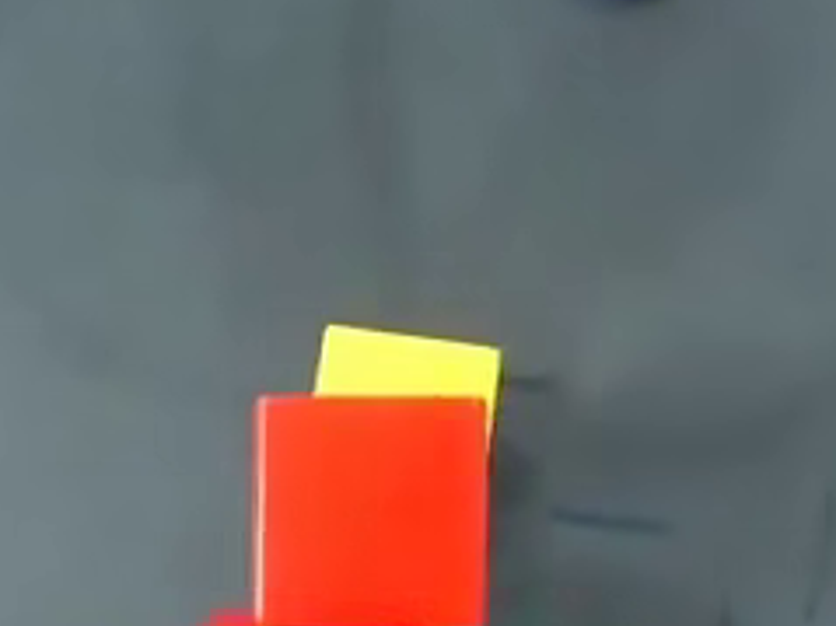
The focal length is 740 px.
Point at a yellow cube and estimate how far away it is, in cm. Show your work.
Position in the image: (411, 365)
Edges: (319, 357), (498, 390)
Size in the image = sqrt((498 - 319)^2 + (390 - 357)^2) = 182 px
Actual size: about 3.0 cm
Distance = focal length * actual size / size in the image = 740 * 3.0 / 182 = 12.2 cm
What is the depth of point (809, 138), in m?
0.208
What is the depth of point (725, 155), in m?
0.211
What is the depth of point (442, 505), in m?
0.093
